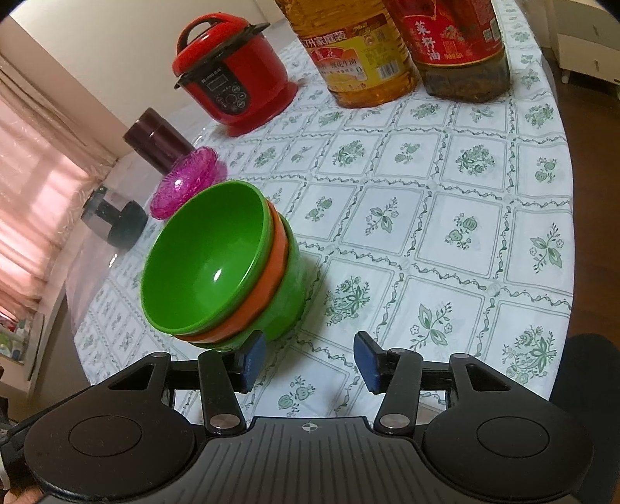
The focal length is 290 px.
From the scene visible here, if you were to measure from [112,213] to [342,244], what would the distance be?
0.572 meters

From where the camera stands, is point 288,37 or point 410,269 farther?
point 288,37

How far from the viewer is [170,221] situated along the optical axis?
27.9 cm

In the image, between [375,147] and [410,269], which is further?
[375,147]

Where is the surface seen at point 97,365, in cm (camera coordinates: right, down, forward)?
(-42.9, 19.6, 44.9)

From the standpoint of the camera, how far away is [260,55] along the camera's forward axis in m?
0.474

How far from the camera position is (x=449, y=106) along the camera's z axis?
34.0cm

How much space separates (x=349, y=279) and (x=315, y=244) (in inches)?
2.66

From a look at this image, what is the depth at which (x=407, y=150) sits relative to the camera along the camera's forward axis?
334 millimetres

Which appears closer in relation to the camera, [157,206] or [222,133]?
[157,206]

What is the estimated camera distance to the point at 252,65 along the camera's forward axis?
47.4 centimetres

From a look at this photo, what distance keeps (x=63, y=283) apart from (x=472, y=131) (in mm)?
1583

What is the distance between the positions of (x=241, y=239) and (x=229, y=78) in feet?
1.295

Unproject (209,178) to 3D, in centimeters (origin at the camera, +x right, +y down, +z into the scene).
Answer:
(-18.7, -16.9, 50.4)

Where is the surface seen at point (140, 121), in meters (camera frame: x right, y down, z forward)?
(-0.415, -0.362, 0.559)

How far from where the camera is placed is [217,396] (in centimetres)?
6.7

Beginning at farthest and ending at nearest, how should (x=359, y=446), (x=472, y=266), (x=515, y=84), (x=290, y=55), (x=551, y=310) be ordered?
1. (x=290, y=55)
2. (x=515, y=84)
3. (x=472, y=266)
4. (x=551, y=310)
5. (x=359, y=446)

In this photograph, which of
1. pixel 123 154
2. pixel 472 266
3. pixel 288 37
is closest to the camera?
pixel 472 266

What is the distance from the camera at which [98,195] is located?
53.4cm

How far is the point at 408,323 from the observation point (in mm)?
239

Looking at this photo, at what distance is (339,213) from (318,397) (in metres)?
0.206

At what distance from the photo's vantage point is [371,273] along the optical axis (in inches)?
10.95

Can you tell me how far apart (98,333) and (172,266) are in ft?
1.382
